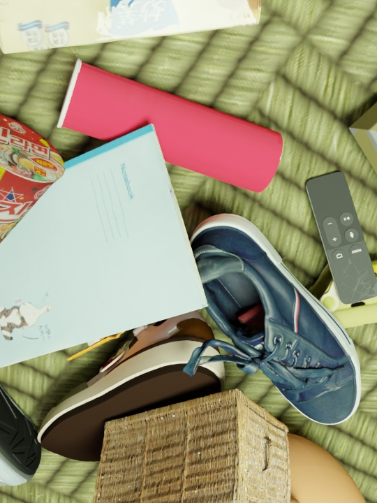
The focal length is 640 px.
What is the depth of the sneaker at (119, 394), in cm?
78.2
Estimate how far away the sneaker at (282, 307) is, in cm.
67.0
